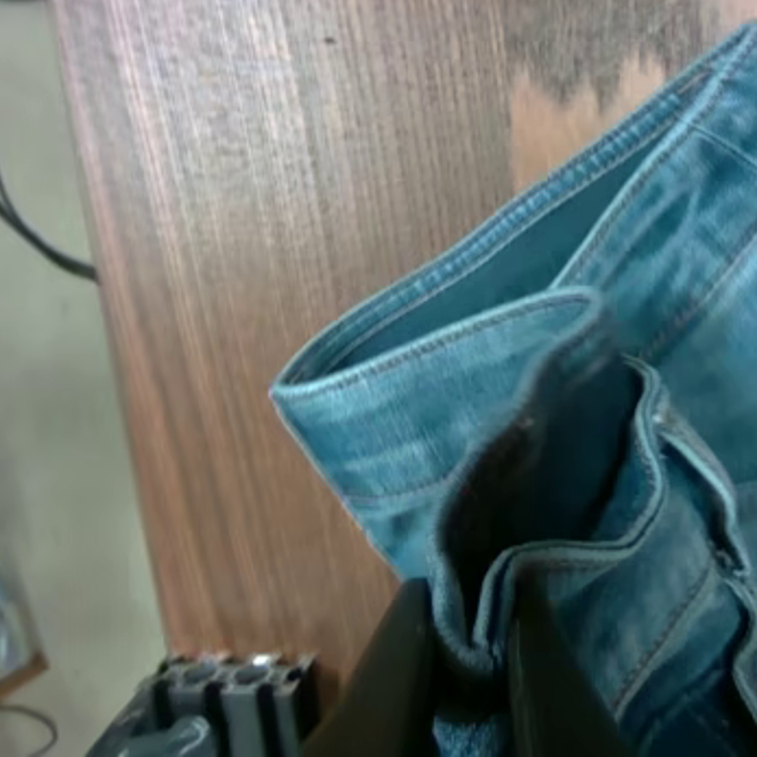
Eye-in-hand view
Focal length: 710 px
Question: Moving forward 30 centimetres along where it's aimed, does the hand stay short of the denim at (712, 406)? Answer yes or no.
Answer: no

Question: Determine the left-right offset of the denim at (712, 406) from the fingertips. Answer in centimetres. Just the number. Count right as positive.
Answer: 6.8

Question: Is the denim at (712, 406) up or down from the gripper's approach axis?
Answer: down

